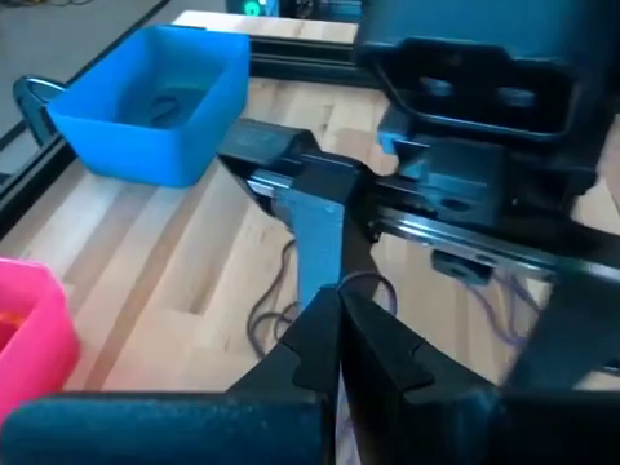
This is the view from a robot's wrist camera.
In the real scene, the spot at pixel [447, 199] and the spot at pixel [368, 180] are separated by 27 mm, point to point.
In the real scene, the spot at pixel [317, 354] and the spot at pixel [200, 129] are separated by 316 mm, point to point.
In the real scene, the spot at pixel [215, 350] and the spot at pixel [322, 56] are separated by 392 mm, point to point.
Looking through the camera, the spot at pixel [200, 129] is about 352 mm away.
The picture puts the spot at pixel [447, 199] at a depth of 127 mm.
